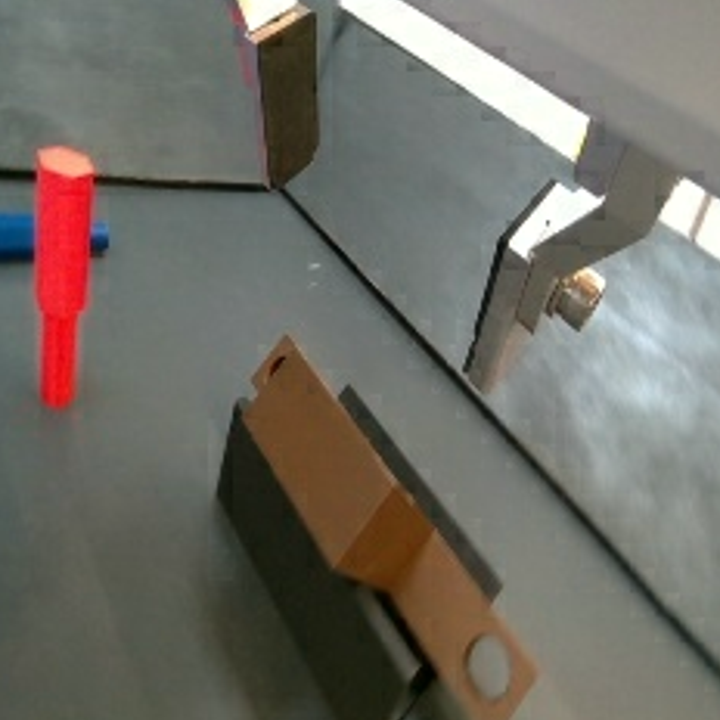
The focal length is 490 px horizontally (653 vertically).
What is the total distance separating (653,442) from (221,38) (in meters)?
0.486

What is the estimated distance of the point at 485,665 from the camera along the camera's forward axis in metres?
0.252

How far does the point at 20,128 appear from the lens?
1.204ft

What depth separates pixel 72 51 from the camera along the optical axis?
395mm

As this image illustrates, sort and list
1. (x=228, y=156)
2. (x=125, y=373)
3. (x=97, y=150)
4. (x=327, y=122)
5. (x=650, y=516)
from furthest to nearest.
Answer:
1. (x=327, y=122)
2. (x=228, y=156)
3. (x=97, y=150)
4. (x=650, y=516)
5. (x=125, y=373)

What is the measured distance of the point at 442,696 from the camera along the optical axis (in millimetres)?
231

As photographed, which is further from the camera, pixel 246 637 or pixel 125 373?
pixel 125 373

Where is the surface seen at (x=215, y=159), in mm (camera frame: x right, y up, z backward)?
(-148, 154, -490)

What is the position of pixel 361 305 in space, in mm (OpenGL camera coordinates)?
(1, 38, -452)

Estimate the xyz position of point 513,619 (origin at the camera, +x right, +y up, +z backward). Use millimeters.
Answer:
(87, -110, -278)

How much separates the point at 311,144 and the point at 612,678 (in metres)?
0.274

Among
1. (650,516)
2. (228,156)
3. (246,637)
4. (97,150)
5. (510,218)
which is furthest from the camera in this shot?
(228,156)

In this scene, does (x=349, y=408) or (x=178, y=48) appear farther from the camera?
(x=178, y=48)

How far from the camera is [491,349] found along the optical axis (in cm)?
12.0

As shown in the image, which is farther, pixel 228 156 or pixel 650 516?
pixel 228 156

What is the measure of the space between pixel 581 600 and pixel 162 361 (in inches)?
11.33

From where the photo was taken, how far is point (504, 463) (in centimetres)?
37.5

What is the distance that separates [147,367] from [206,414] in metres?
0.044

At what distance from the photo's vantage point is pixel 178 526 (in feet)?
0.769

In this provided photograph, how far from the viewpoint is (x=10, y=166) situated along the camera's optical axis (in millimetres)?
362

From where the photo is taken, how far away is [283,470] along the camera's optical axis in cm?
17.8

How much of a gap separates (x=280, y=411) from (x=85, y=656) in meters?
0.103

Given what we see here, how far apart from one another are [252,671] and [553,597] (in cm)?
19.2
